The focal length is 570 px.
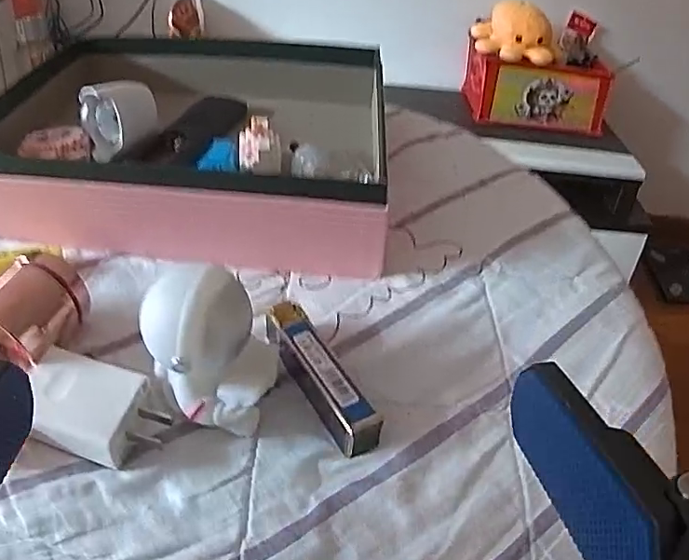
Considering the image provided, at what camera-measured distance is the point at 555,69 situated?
3.825ft

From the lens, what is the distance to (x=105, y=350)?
258mm

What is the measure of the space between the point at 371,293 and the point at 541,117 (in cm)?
109.8

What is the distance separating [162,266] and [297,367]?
11.1cm

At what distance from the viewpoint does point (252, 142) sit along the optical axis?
0.368 metres

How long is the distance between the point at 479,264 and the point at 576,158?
0.975 metres

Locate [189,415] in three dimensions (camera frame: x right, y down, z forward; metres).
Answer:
(-0.060, 0.055, 0.220)

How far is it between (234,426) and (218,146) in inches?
8.47

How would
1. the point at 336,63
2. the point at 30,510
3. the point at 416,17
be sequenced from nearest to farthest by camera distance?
the point at 30,510
the point at 336,63
the point at 416,17

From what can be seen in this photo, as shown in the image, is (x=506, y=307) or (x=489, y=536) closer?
(x=489, y=536)

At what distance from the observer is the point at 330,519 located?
8.00 inches

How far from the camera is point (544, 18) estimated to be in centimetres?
112.7

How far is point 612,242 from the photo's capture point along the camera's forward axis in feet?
4.028

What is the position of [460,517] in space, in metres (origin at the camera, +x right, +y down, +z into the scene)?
(0.046, 0.092, 0.205)

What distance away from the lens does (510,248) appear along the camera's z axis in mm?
344

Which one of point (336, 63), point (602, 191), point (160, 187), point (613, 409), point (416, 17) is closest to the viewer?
point (613, 409)

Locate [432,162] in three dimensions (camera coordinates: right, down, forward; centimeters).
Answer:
(6.6, -8.6, 41.9)

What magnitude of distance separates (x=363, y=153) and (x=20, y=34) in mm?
1054

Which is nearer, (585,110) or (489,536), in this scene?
(489,536)

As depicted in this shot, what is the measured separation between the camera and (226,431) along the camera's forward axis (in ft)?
0.761

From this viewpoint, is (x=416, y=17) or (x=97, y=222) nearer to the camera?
(x=97, y=222)

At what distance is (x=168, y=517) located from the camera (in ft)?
0.643

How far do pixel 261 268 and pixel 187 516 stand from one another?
0.152m
